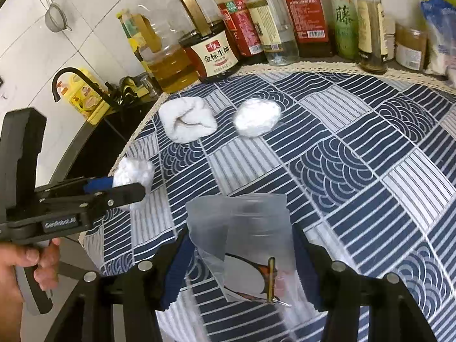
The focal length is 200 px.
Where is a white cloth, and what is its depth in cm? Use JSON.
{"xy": [188, 119], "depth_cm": 27.4}
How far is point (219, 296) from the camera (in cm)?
16.2
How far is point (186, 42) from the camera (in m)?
0.298
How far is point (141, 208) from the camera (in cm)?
25.9
